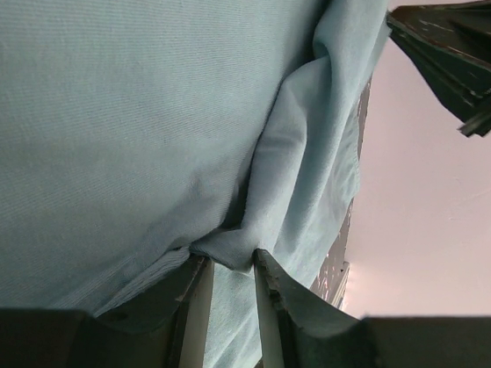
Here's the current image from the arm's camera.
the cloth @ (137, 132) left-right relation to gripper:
left
